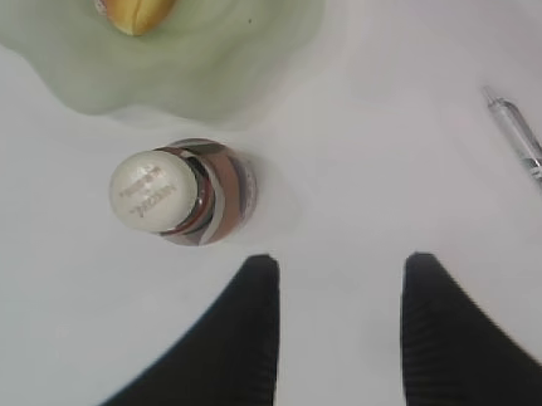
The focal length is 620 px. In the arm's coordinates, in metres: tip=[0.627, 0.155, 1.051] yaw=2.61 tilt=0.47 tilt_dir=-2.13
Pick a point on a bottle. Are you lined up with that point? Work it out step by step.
Bottle: pixel (186, 191)
Going straight down, the gripper lands at: (327, 228)
Error right in the picture ≈ -0.057 m
Error up in the picture ≈ 0.022 m
Picture right, in the arm's axes = (cos(yaw), sin(yaw)) = (cos(2.61), sin(2.61)) = (-0.862, 0.507)
Picture up, in the arm's axes = (-sin(yaw), cos(yaw)) = (-0.507, -0.862)
Move = error right × picture right + error up × picture up = -0.057 × (-0.862, 0.507) + 0.022 × (-0.507, -0.862) = (0.038, -0.048) m
Target = tip + move = (0.627, 0.155) + (0.038, -0.048) = (0.665, 0.107) m
Length of the move = √(0.038² + (-0.048)²) = 0.061 m
Lined up (within 0.02 m)? 0.061 ≥ 0.02, so no
